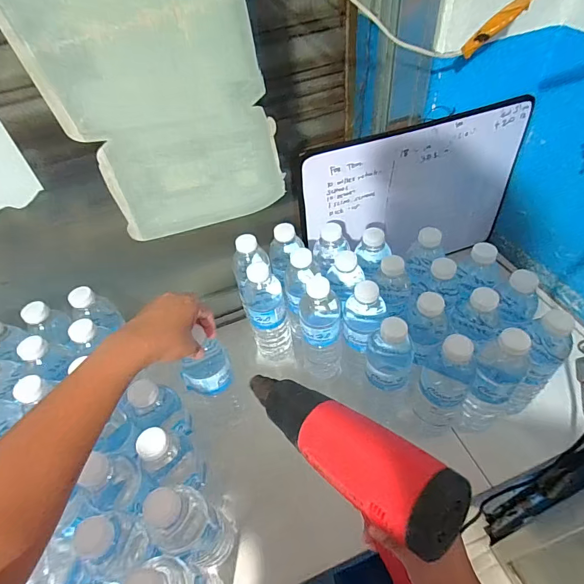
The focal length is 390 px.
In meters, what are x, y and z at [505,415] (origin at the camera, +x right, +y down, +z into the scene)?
(0.322, 0.187, 0.590)

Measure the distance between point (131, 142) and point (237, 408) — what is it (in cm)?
40.7

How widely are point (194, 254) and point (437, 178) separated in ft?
1.45

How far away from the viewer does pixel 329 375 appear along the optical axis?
64.9cm

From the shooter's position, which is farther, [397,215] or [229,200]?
[397,215]

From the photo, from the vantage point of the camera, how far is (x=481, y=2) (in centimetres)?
48.4

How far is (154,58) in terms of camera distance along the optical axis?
0.42 metres

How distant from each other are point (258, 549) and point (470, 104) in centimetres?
70.4

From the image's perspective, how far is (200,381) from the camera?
513 mm

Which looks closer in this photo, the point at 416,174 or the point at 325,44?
the point at 416,174

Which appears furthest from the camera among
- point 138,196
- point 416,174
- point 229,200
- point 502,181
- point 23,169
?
point 502,181

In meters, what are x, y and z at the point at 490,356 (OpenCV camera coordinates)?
(0.240, 0.078, 0.472)

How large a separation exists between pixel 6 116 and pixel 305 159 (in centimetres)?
66.9

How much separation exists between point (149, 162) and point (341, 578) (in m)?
1.21

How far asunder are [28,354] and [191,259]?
0.29 m

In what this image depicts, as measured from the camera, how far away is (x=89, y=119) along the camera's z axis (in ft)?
1.46

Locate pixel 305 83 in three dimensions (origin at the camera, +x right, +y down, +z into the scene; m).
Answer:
(0.026, -0.421, 0.791)

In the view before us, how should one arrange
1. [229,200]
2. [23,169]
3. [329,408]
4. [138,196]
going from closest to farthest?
[329,408], [23,169], [138,196], [229,200]

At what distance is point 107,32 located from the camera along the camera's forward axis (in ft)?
1.29

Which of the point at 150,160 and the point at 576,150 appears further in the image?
the point at 576,150

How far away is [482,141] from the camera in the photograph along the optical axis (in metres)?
0.64

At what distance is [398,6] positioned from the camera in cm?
47.2

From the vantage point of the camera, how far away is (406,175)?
0.64 m
